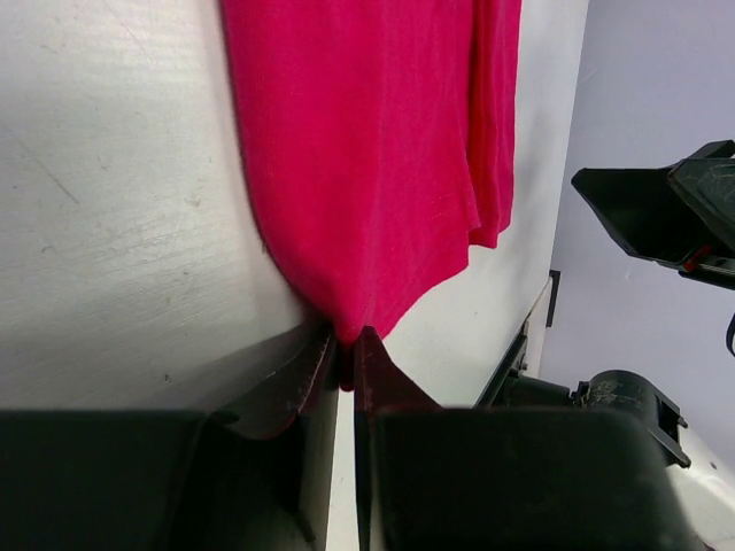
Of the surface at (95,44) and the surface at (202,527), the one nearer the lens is the surface at (202,527).
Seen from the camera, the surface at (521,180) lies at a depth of 38.0 centimeters.
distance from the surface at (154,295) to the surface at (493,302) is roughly 31.9 centimeters
